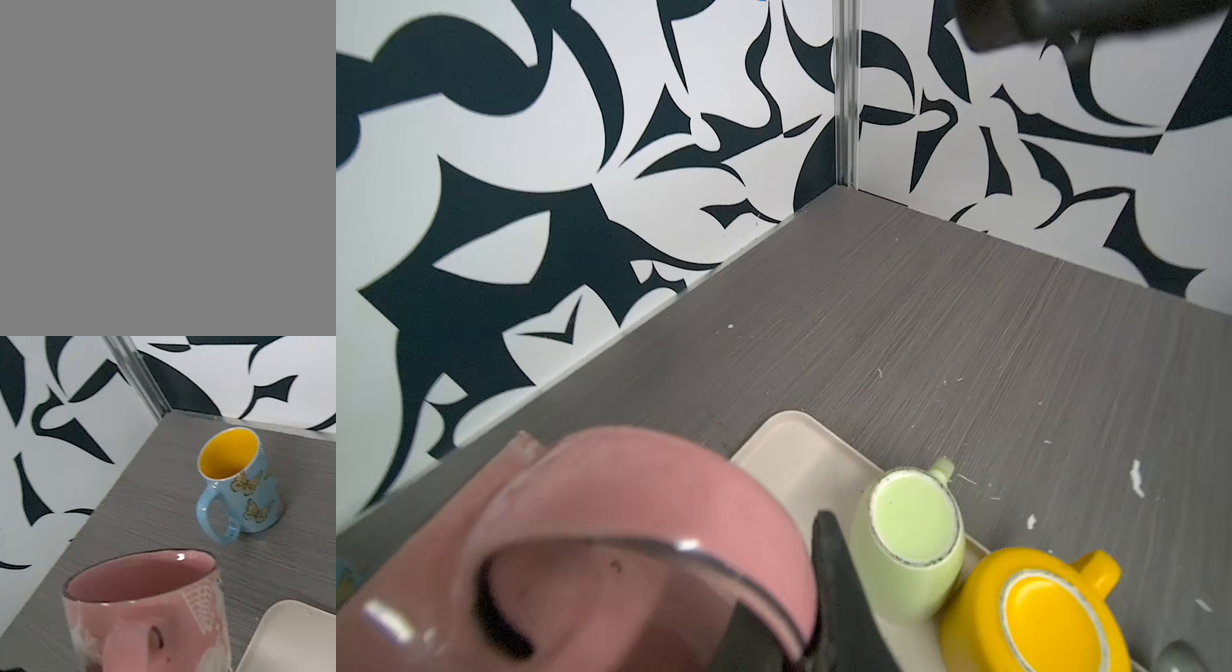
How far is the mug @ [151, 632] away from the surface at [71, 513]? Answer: Straight line: 26 inches.
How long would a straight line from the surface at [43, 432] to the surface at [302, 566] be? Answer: 20 inches or so.
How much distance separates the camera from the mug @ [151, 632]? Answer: It's 8 inches away.
